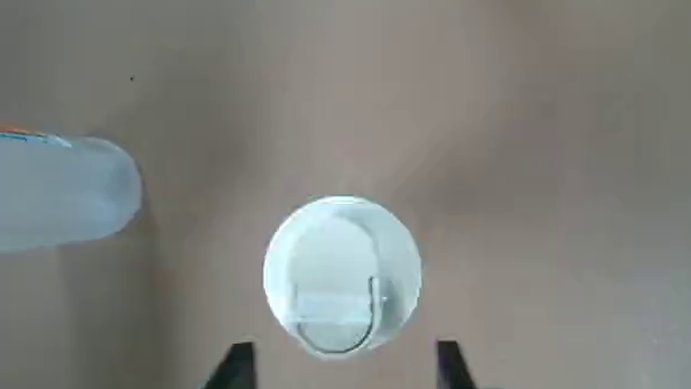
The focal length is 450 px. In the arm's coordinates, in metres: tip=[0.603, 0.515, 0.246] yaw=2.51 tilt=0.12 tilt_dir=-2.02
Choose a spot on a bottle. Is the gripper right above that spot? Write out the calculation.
Bottle: at (68, 189)
Spot straight below the gripper: (354, 331)
Gap right in the image ~ -0.209 m
Gap up in the image ~ 0.062 m
Image right, in the arm's axes = (cos(yaw), sin(yaw)) = (cos(2.51), sin(2.51)) = (-0.807, 0.590)
Image up, in the arm's axes = (-sin(yaw), cos(yaw)) = (-0.590, -0.807)
Move = gap right * image right + gap up * image up = -0.209 * (-0.807, 0.590) + 0.062 * (-0.590, -0.807) = (0.132, -0.173) m
New position = tip + move = (0.603, 0.515) + (0.132, -0.173) = (0.735, 0.342) m
Length of the move = sqrt(0.132**2 + (-0.173)**2) = 0.218 m
Lined up (within 0.02 m)? 0.218 >= 0.02, so no
